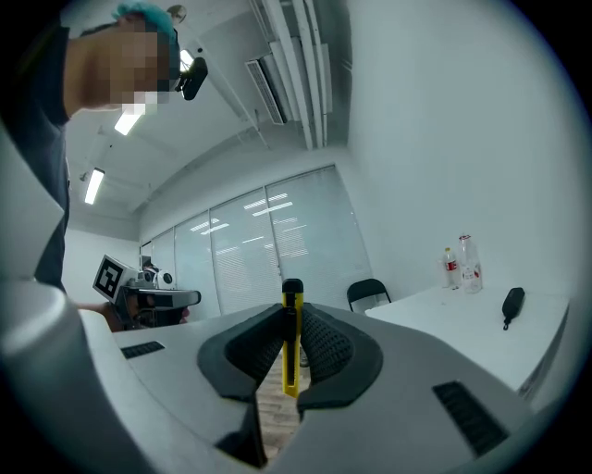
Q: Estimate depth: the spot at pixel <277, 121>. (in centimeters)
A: Looks like 156.4 centimeters.
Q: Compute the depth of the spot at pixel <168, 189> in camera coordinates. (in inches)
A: Approximately 104.3 inches.
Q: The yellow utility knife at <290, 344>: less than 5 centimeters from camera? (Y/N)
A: N
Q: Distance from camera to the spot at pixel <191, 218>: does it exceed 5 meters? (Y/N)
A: N
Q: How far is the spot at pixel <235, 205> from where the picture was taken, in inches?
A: I'd estimate 83.7 inches.
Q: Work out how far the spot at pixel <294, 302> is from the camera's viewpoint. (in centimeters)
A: I'd say 10.1 centimeters.
